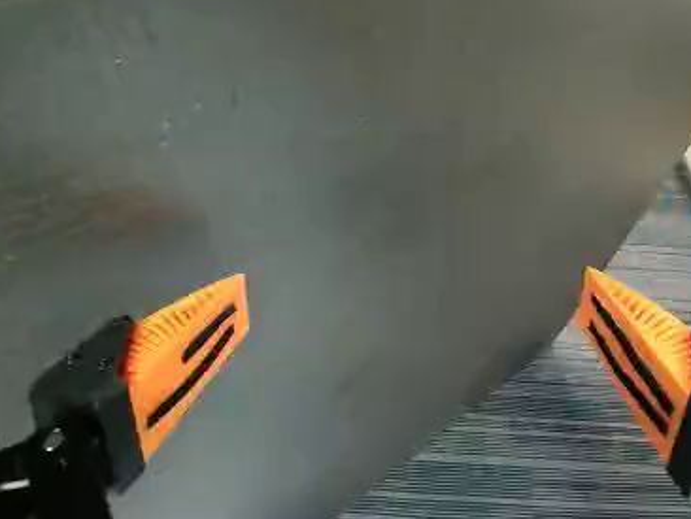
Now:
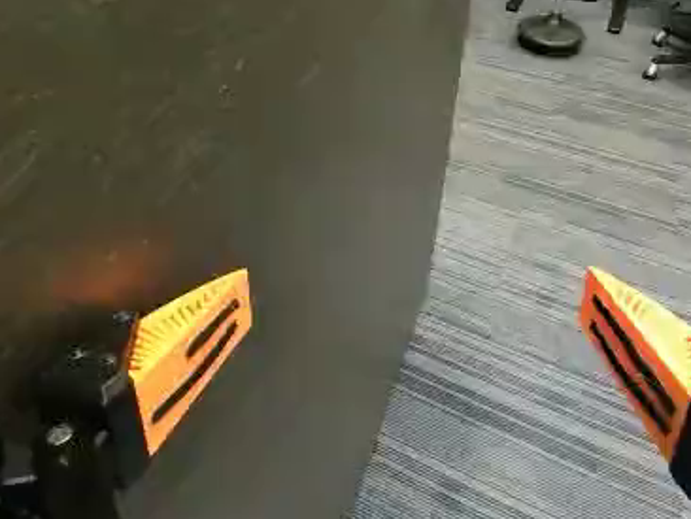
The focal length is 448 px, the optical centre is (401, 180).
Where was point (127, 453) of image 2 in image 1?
on the gripper
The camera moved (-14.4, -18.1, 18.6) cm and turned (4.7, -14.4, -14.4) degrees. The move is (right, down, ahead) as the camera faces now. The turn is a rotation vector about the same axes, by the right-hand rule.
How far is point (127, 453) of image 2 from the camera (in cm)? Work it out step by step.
Match in image 1: it moves with the camera, so can't triangulate
Depth by eye ≈ 11.6 cm
